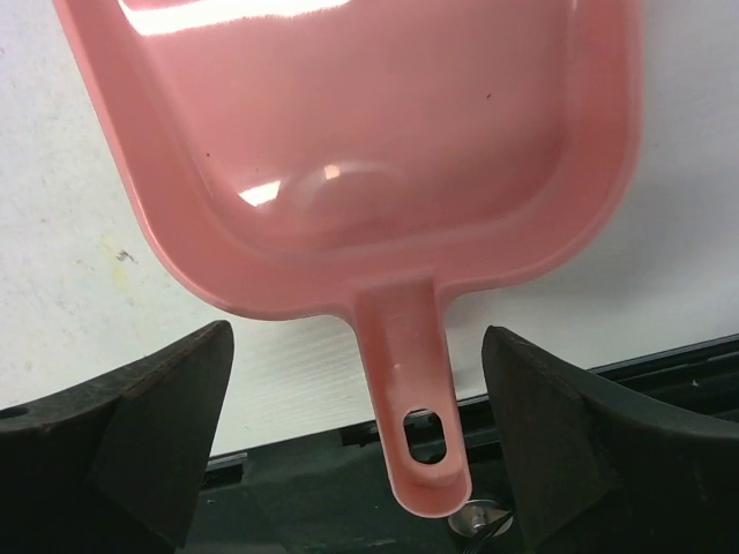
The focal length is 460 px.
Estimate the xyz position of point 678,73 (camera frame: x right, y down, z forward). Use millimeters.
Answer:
(89, -58, 129)

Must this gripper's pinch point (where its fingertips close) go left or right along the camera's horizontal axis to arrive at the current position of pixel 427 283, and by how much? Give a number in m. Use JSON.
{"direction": "right", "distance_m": 0.021}

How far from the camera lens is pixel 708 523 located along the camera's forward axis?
0.057m

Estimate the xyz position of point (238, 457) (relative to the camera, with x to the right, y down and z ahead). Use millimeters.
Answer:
(-63, 90, 222)

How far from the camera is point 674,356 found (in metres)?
0.173

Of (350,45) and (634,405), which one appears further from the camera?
(350,45)

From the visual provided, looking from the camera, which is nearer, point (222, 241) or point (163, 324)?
point (222, 241)

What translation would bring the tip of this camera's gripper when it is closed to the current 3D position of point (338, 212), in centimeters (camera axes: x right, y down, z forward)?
(-0.7, -4.0, 0.8)

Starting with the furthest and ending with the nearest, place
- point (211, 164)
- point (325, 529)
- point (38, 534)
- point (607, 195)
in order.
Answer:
point (325, 529)
point (211, 164)
point (607, 195)
point (38, 534)

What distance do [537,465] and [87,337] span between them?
0.183 meters

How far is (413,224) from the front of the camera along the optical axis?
157 mm

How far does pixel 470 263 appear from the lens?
140mm

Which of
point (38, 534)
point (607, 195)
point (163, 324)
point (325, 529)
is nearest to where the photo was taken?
point (38, 534)

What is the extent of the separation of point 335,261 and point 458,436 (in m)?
0.072

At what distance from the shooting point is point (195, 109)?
144 mm

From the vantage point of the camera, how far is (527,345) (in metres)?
0.119

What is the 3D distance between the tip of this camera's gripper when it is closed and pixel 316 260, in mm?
32

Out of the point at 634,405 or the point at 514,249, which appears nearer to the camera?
the point at 634,405

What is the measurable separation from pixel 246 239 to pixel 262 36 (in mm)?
66

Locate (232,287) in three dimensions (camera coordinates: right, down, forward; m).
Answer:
(-0.042, 0.004, 0.144)

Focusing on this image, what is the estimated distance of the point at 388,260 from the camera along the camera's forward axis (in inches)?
6.04

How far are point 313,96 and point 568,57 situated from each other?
0.248ft

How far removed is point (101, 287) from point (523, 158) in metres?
0.165

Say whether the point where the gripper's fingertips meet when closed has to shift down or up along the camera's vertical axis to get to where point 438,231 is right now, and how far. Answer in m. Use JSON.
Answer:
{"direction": "up", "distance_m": 0.034}

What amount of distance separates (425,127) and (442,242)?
3.9 centimetres

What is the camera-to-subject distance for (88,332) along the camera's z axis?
0.191 metres

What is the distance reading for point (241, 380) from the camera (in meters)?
0.197
